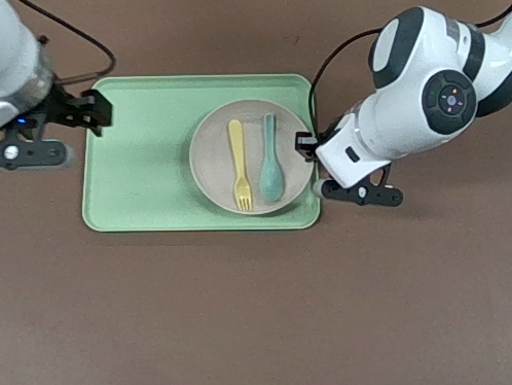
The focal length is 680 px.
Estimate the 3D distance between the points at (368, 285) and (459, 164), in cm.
25.6
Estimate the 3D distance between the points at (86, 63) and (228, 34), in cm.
25.7
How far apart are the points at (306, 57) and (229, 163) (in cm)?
24.4
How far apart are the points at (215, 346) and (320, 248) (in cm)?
22.2
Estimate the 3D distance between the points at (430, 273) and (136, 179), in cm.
48.9
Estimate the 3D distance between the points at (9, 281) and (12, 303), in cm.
3.4
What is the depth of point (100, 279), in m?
1.064
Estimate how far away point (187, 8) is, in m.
1.227
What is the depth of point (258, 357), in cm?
101.6
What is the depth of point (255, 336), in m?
1.025
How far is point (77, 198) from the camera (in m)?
1.101
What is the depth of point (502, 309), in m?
1.033
